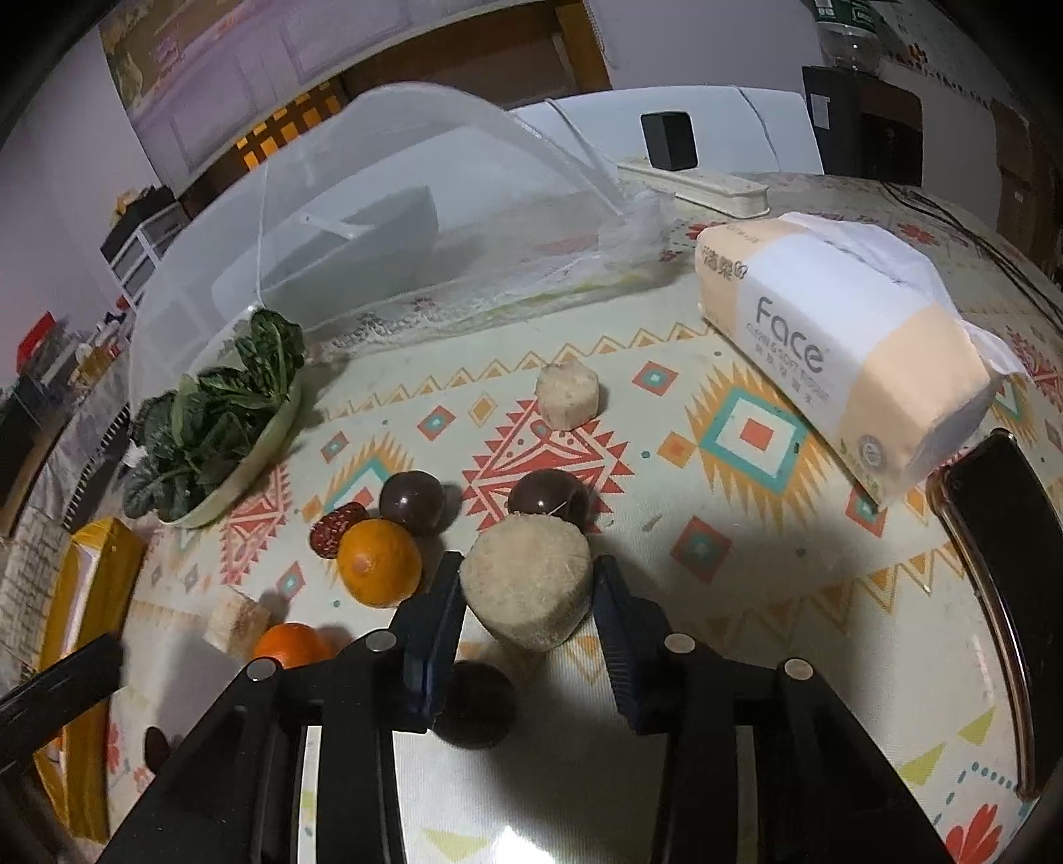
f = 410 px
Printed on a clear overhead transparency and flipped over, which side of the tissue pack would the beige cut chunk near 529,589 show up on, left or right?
right
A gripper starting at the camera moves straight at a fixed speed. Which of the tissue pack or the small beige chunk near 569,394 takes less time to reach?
the tissue pack
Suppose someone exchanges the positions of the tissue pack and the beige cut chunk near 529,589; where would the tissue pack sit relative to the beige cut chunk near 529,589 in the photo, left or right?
left
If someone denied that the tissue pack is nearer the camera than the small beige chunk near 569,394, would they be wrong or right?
wrong
